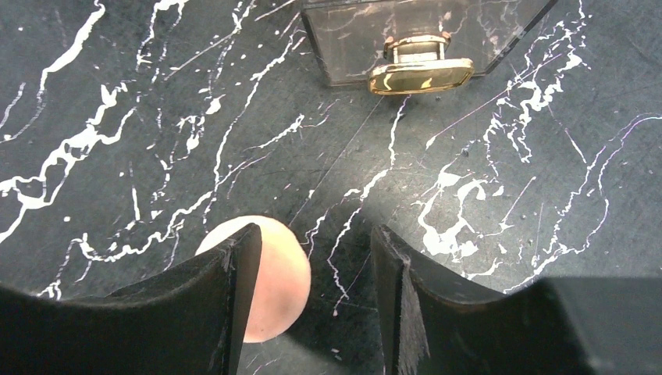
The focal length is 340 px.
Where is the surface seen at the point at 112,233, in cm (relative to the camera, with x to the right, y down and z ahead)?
(-11.7, 2.3, 17.9)

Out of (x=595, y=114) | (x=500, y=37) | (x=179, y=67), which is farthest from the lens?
(x=179, y=67)

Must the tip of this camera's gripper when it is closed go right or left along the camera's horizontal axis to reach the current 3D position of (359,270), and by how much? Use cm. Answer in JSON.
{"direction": "right", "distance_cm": 2.1}

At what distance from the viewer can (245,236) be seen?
0.407 ft

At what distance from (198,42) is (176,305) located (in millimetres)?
161

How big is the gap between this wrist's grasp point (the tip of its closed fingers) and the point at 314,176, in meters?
0.032

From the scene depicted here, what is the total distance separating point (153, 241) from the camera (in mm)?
176

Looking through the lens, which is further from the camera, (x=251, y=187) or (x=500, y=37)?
(x=251, y=187)

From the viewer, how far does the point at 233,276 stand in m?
0.103

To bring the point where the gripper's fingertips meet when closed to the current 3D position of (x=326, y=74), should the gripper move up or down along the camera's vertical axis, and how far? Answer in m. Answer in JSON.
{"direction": "up", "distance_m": 0.070}

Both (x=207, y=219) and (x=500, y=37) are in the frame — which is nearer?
(x=500, y=37)

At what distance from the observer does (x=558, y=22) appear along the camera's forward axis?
16.2 cm

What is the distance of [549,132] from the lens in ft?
0.520

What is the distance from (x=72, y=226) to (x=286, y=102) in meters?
0.134

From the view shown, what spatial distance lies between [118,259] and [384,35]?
17.1 centimetres

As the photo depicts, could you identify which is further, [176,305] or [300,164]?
[300,164]

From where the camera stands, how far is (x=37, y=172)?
0.614ft

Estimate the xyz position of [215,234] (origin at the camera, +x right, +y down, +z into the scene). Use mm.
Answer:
(-57, 21, 166)

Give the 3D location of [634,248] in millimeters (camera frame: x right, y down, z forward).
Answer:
(136, 26, 151)

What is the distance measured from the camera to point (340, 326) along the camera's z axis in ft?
0.533

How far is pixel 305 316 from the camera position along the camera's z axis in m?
0.165

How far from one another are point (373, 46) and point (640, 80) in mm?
130

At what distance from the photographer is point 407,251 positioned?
108mm

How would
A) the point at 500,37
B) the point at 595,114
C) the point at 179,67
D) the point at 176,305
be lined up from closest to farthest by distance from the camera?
the point at 176,305, the point at 500,37, the point at 595,114, the point at 179,67

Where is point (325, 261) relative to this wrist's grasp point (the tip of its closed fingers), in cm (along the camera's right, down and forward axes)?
(0.5, 1.7, 1.6)

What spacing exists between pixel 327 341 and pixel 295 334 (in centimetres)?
1.6

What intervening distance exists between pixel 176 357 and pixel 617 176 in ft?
0.617
